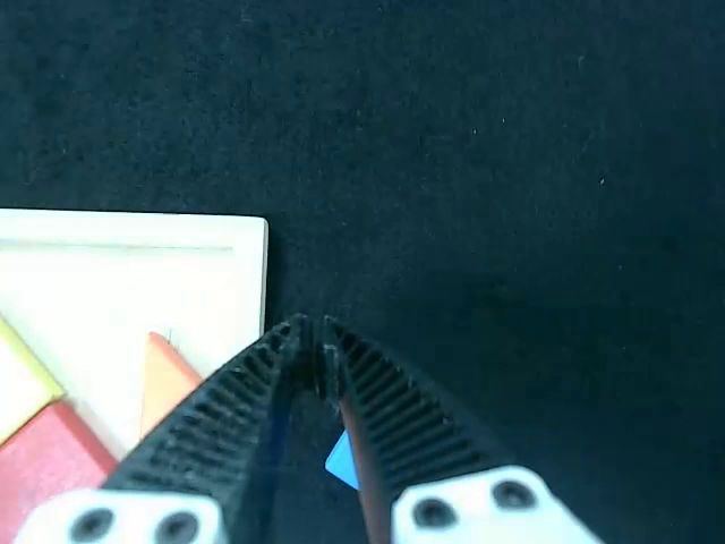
**How far does the camera sit from pixel (x=406, y=512) (cm)?**
The camera is 7.5 cm from pixel (x=406, y=512).

**What's the distance from my viewpoint to pixel (x=544, y=299) (cm)?**
Pixel (x=544, y=299) sits about 17.7 cm away.

**If you measured straight from pixel (x=86, y=506) to pixel (x=406, y=512) with a ruler, what would you get (cm)?**
Roughly 4.6 cm in a straight line.

**is the camera less than 20 cm away from pixel (x=43, y=481)**
Yep

**depth from camera for pixel (x=86, y=506)
(in cm)**
I'd say 7.5 cm.

